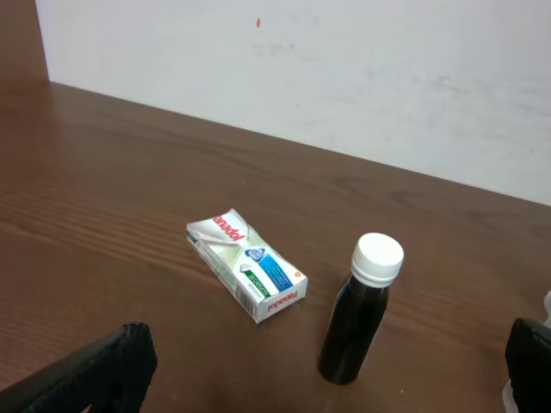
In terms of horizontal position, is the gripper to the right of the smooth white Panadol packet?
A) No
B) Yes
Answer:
B) Yes
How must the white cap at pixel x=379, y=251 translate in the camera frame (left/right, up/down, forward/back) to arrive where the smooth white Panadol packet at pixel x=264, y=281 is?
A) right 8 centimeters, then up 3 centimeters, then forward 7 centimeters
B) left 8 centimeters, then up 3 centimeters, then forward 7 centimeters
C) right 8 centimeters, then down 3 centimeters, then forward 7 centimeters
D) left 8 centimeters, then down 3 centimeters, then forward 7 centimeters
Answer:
D) left 8 centimeters, then down 3 centimeters, then forward 7 centimeters
